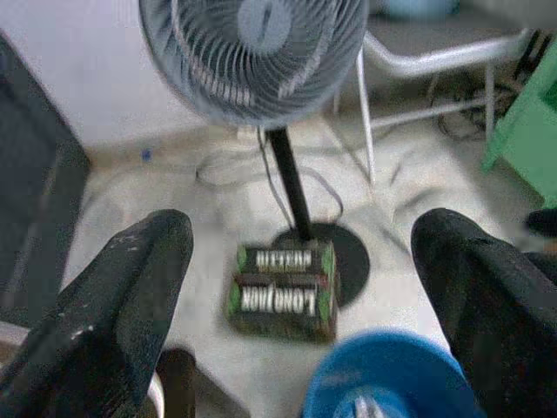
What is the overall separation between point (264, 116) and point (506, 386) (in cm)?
42.6

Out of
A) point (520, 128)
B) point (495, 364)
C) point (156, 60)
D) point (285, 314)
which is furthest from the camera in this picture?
point (520, 128)

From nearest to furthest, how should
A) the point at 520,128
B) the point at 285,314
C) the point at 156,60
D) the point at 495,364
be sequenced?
the point at 495,364 < the point at 156,60 < the point at 285,314 < the point at 520,128

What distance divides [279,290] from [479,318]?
0.714 m

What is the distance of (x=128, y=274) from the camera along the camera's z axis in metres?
0.065

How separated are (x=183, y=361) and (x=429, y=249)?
40.0 centimetres

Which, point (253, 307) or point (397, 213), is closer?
point (253, 307)

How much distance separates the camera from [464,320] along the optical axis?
7.6 cm

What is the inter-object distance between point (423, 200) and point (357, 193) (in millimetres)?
190

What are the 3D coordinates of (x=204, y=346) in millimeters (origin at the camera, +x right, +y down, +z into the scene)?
(-186, 332, 853)

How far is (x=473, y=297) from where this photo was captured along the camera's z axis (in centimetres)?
7.3

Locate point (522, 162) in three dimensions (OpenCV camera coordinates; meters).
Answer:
(0.644, -0.123, 0.938)

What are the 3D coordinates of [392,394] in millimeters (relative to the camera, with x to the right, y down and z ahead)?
(230, 385, 729)

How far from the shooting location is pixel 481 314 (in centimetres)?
7.0

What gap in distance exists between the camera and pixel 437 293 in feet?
0.291

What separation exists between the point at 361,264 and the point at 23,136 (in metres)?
0.972

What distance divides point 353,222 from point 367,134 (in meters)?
0.263

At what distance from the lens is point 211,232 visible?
104.2 centimetres

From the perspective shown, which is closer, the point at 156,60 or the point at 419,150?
the point at 156,60

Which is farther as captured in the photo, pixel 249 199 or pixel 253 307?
pixel 249 199

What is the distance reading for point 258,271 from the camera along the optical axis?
31.57 inches

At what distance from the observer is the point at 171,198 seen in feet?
3.772

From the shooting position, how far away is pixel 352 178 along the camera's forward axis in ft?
3.649
